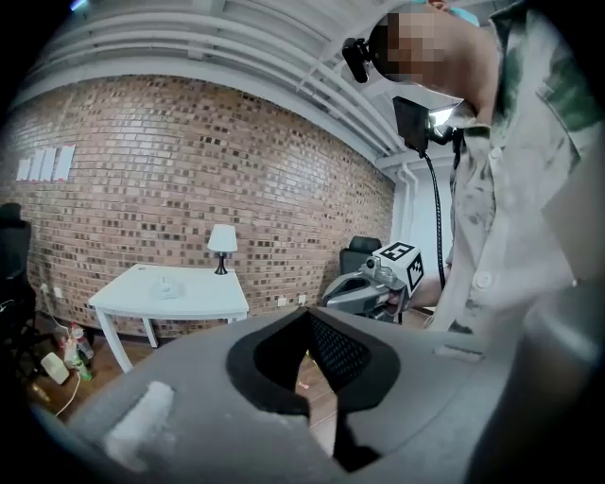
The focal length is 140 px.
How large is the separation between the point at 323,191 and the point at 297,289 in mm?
1114

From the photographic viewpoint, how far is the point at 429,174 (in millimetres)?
1834

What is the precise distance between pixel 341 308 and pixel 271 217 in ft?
3.725

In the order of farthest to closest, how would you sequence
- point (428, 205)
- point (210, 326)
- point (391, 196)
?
point (391, 196), point (428, 205), point (210, 326)

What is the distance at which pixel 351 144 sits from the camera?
167.2cm

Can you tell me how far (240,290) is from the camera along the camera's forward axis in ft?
2.526

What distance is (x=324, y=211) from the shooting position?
156.0cm

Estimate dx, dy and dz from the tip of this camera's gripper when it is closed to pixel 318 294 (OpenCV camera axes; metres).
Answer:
(0.161, 0.606, 1.555)

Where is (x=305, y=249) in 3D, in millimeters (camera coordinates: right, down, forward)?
(17, 92, 1480)

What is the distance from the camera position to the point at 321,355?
0.275 feet

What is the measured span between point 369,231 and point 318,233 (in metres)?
1.028

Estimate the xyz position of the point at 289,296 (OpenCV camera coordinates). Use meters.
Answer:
(-0.153, 0.595, 1.446)

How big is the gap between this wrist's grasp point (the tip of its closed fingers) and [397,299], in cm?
19.5

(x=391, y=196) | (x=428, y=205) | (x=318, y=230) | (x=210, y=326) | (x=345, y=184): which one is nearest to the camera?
(x=210, y=326)

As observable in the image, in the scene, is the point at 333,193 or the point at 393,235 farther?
the point at 393,235

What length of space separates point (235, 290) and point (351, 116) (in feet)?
6.970

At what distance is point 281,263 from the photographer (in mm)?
1343

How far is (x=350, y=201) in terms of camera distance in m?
1.783

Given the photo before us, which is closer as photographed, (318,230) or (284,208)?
(284,208)

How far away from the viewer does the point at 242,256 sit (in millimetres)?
1134

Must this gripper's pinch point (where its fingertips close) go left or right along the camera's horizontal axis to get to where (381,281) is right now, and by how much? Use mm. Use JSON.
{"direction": "right", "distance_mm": 126}

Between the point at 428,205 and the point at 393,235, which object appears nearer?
the point at 428,205

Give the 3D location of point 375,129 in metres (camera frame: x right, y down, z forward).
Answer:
(0.888, -1.372, 1.401)

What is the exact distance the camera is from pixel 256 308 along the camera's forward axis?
1.255 meters

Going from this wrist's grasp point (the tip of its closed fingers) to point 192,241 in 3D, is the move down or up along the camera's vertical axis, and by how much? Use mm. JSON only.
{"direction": "up", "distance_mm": 44}

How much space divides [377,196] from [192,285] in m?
2.583

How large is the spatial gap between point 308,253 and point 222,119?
1.487 m
